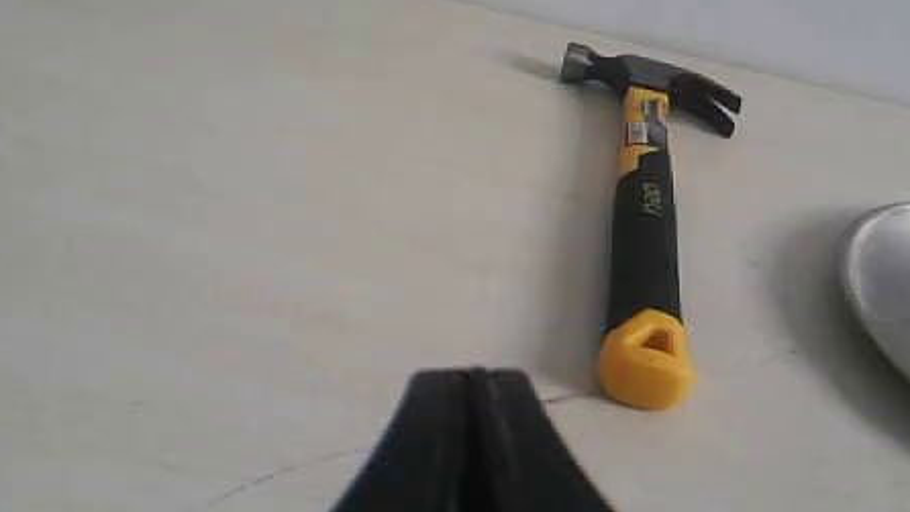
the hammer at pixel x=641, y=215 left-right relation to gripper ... right
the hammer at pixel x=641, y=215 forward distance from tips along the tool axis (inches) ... 12.9
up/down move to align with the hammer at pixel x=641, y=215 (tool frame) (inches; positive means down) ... 4.3
